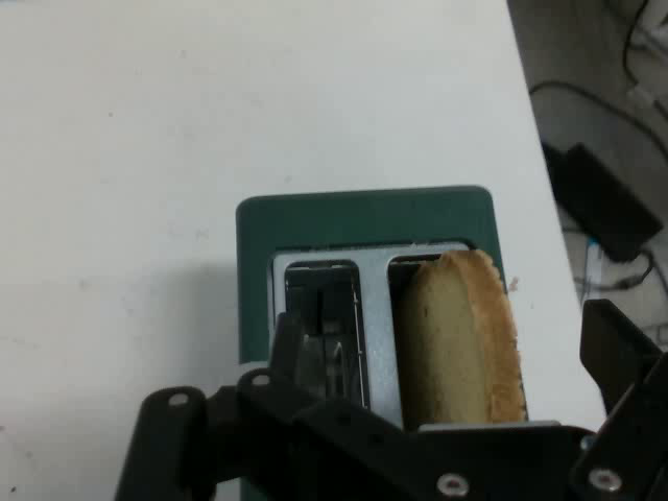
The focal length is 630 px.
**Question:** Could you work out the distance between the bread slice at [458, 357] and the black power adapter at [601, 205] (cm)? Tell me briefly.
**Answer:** Somewhere around 97.6cm.

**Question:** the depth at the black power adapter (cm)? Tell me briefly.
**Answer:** 113.1cm or so.

